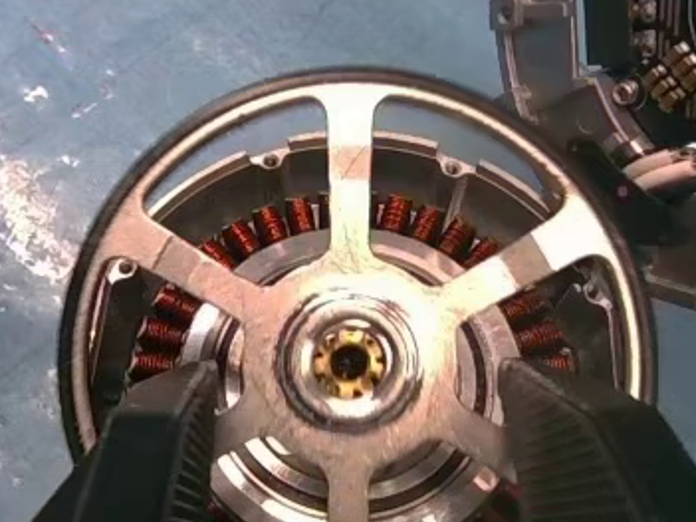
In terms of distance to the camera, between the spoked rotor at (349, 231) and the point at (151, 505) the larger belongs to the spoked rotor at (349, 231).
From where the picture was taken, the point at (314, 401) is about 116 mm away.
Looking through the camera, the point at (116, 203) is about 130 mm away.
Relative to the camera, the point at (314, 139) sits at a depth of 145 mm.
